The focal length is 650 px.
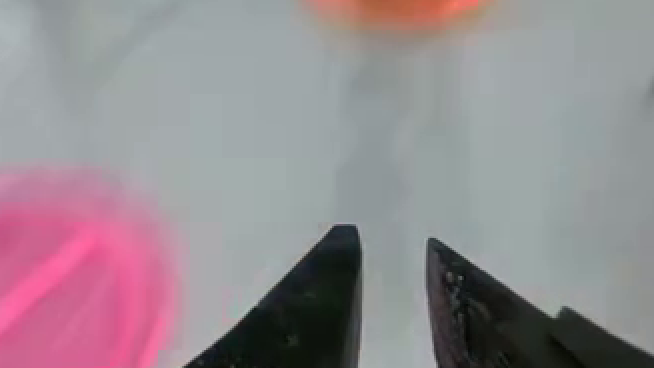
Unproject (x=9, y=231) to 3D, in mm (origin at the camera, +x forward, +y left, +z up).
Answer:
(321, 158, -23)

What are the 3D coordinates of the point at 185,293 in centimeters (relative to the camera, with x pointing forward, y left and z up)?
(30.2, 6.5, -5.0)

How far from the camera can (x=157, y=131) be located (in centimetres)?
37.2

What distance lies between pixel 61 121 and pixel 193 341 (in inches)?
6.66

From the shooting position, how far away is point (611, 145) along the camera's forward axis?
37.8cm

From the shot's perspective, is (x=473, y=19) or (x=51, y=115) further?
(x=473, y=19)

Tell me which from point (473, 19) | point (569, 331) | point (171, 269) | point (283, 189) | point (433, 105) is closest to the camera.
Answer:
point (569, 331)

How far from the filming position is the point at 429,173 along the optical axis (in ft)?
1.172

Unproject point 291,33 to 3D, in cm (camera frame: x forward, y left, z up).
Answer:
(44.3, 2.5, 10.5)

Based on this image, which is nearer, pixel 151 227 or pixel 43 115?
pixel 151 227

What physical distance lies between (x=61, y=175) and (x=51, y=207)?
0.074 feet

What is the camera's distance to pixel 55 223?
1.065 feet

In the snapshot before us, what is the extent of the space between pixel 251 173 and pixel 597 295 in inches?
7.21

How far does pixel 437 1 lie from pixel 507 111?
0.125m

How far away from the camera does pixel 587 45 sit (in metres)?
0.446

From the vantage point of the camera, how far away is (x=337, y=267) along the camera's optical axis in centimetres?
8.8

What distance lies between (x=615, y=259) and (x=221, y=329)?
19.3cm

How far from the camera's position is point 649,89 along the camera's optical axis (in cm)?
41.3

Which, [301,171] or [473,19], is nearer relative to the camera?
[301,171]

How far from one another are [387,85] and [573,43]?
0.469 feet

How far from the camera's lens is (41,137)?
0.366 meters

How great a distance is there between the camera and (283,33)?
44.3 cm

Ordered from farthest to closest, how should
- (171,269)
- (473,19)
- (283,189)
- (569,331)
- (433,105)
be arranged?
(473,19) → (433,105) → (283,189) → (171,269) → (569,331)
